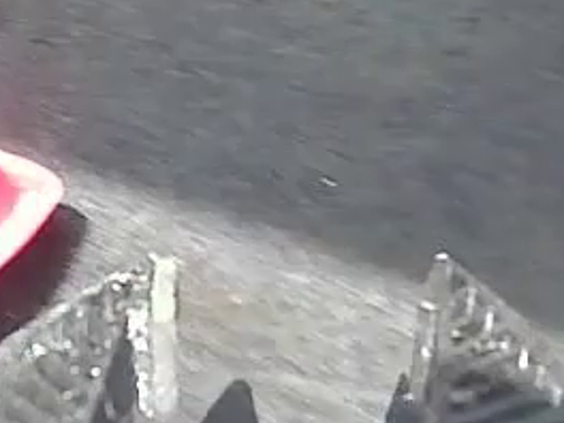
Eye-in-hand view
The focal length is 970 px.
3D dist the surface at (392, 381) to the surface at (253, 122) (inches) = 2.5
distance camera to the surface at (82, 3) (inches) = 8.1
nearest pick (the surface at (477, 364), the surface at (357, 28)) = surface at (477, 364)
